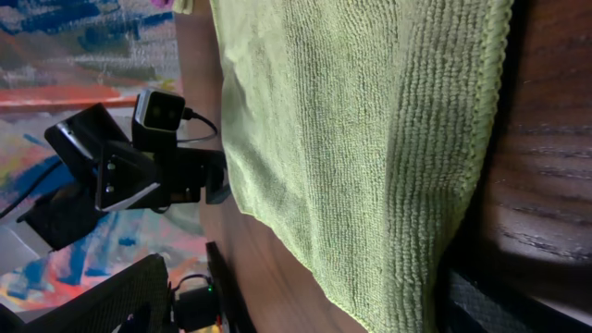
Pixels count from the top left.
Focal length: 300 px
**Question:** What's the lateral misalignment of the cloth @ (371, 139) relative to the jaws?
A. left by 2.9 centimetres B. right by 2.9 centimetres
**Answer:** B

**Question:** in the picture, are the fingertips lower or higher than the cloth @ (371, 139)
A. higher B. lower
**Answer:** B

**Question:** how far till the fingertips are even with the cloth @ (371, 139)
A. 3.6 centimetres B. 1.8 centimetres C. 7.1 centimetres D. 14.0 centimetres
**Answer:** A

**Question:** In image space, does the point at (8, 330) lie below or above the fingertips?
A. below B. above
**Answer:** A

